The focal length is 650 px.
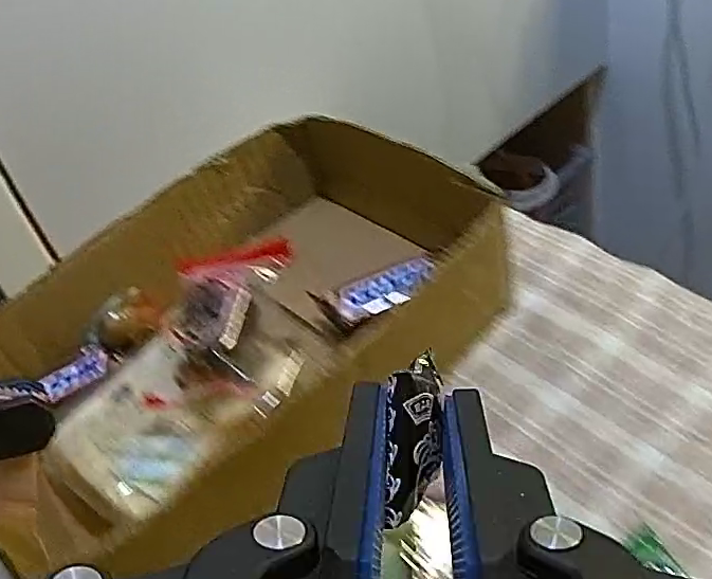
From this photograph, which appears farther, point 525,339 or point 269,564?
point 525,339

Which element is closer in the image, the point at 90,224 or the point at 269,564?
the point at 269,564

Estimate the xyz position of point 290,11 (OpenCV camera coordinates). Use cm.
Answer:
(-4.9, -19.5, 43.1)

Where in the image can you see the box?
[456,251]

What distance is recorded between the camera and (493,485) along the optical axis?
9.2cm

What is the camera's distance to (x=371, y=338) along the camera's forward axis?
9.66 inches

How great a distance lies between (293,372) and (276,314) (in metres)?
0.071

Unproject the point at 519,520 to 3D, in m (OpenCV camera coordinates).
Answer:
(0.022, 0.032, 0.085)

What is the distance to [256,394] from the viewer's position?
26.6 cm

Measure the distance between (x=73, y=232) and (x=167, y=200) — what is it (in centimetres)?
8.8

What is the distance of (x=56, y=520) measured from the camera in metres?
0.280

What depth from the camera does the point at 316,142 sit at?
38.7cm

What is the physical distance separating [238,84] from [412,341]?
25.5cm

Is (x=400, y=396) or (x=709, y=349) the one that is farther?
(x=709, y=349)

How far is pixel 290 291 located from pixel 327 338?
4.4 centimetres

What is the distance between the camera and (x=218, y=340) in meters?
0.260

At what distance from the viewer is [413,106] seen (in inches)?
21.70

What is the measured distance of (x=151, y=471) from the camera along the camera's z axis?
0.815ft

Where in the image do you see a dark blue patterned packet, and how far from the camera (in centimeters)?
[416, 431], 12.7 centimeters
